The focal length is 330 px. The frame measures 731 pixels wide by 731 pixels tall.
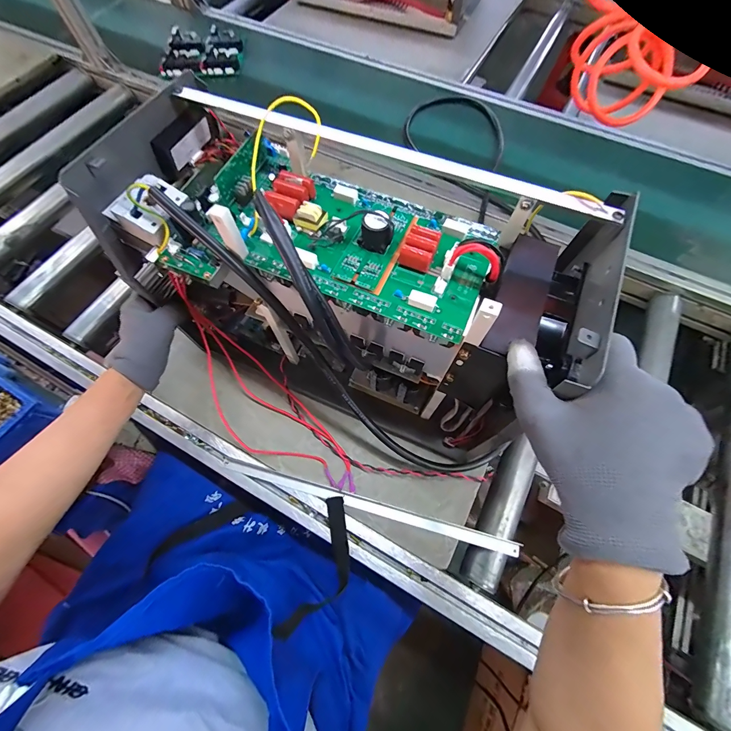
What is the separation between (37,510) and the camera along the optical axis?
310 millimetres

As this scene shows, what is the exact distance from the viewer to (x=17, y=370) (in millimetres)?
487

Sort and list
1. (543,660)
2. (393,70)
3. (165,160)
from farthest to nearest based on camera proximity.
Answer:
(393,70)
(165,160)
(543,660)

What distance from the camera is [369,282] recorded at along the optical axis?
0.928ft

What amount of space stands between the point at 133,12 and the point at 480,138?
1.095 metres

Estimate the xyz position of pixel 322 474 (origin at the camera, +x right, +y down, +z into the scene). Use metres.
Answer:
(-0.059, 0.151, 0.457)

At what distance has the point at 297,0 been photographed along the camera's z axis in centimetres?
97.6

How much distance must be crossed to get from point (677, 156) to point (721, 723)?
0.946 m

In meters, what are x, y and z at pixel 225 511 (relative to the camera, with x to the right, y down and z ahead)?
(-0.223, 0.234, 0.528)

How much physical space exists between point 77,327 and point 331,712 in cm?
68.0

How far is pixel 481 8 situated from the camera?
102.7 cm

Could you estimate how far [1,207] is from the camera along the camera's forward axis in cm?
74.3

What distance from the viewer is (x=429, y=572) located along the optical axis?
1.375ft

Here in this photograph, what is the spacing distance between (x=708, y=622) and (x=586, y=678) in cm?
38.3

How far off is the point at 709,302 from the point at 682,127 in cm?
43.4

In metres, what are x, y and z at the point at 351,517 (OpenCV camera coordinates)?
(-0.019, 0.202, 0.440)

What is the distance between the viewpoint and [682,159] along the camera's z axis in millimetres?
700

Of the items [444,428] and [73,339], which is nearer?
[444,428]

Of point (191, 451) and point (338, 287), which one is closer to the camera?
point (338, 287)

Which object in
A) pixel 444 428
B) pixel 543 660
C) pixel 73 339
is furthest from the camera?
pixel 73 339

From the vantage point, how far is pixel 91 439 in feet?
1.144

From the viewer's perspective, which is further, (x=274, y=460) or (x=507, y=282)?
(x=274, y=460)

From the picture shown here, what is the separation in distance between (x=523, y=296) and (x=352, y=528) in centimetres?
35.1
